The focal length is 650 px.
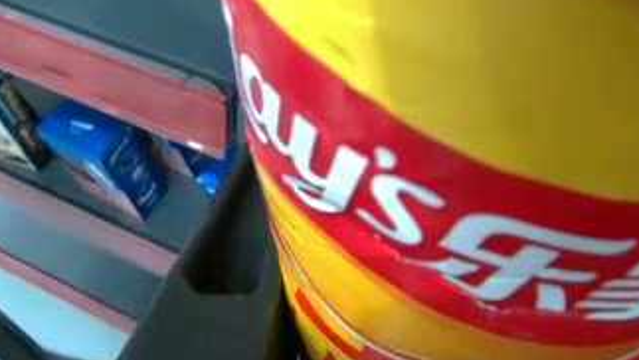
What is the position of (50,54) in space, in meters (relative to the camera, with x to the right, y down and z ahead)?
(-0.158, -0.076, 0.403)

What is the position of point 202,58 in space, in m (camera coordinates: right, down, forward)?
(-0.061, -0.066, 0.357)

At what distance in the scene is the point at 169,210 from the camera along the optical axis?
76.5cm

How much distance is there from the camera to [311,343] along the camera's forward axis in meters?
0.088

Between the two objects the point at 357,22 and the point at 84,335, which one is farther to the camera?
the point at 84,335

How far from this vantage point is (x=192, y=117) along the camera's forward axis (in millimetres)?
361

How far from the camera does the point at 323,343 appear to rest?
0.084 metres

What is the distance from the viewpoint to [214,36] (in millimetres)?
364

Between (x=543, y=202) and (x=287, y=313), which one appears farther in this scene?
(x=287, y=313)

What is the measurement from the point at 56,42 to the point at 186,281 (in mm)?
343

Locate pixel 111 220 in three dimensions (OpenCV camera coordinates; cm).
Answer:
(-23.0, 4.4, 78.0)

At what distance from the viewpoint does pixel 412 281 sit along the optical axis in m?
0.062

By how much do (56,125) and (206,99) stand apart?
421mm

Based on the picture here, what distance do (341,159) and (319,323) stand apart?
3.2 centimetres

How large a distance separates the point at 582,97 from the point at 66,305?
139.5 cm

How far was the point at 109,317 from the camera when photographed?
1.203 meters

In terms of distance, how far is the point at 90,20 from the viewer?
15.11 inches

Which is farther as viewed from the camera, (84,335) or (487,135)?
(84,335)

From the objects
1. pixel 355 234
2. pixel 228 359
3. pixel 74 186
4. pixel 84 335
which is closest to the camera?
pixel 355 234

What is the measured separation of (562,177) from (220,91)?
12.11 inches

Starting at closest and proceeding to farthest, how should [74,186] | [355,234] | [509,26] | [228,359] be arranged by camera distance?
[509,26] → [355,234] → [228,359] → [74,186]

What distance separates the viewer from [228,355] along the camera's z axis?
82mm
